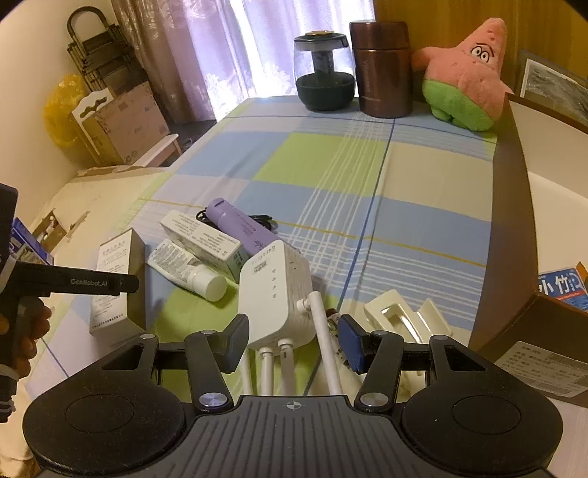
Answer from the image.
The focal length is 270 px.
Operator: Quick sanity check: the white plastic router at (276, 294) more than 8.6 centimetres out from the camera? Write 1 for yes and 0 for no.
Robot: 1
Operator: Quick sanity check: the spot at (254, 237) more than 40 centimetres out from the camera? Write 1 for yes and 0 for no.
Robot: 0
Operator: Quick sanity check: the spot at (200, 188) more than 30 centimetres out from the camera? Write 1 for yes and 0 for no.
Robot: 1
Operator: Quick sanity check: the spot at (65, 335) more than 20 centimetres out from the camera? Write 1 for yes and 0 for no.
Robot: 1
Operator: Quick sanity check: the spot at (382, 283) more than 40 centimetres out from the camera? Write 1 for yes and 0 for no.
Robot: 0
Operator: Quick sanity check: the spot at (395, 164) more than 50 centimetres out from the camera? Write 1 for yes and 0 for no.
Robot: 0
